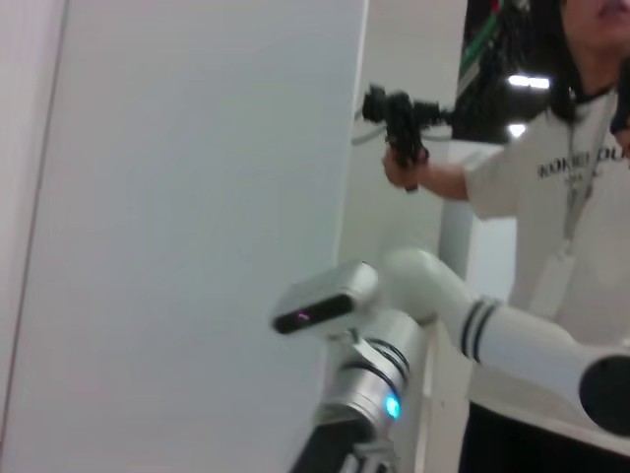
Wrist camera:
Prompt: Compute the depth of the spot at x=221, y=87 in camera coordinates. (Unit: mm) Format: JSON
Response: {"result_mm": 762}

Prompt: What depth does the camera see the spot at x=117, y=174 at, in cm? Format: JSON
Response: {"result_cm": 75.4}

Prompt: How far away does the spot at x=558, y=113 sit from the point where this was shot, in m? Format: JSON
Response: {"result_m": 1.017}

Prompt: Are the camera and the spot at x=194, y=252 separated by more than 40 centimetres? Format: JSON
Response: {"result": true}

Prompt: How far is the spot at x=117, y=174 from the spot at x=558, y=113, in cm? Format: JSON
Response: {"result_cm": 72.1}

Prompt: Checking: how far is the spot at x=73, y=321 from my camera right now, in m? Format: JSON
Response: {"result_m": 0.751}

